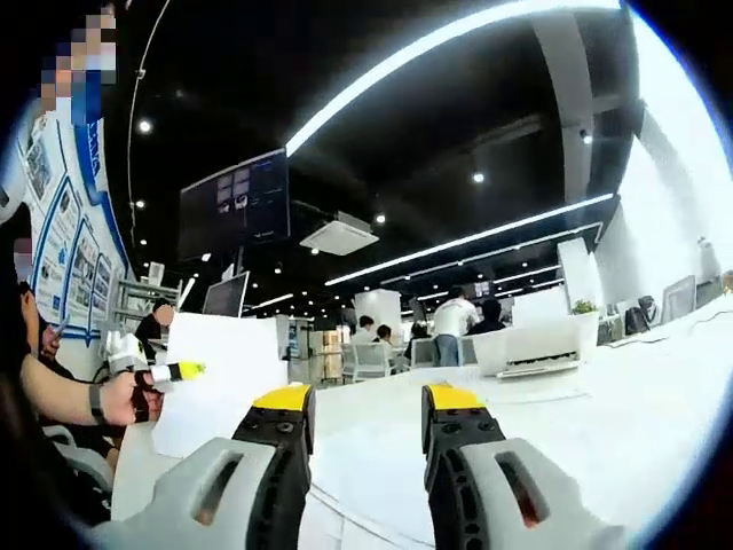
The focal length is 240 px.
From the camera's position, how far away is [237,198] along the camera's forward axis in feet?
2.594

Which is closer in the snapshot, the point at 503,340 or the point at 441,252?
the point at 503,340

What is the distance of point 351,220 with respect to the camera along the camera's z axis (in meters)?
3.420

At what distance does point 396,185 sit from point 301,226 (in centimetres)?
164.4

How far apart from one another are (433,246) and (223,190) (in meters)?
4.147

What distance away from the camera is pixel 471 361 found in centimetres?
205.2

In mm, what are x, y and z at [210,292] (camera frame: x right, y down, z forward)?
(-673, 62, 877)

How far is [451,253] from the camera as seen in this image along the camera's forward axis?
5.160 m

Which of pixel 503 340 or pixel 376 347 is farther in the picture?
pixel 376 347

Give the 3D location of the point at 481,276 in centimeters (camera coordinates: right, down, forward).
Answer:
(296.1, -4.3, 576.1)

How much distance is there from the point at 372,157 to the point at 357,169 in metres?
0.262

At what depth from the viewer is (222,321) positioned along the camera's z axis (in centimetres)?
36.7

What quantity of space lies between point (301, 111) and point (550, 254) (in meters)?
6.467

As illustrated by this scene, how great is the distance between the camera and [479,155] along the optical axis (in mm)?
2487

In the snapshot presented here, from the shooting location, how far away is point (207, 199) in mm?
811

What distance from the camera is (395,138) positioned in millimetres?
2320

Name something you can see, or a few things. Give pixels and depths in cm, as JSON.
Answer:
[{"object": "overhead screen", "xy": [235, 204], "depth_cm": 79.2}]

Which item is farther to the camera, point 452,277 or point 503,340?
point 452,277
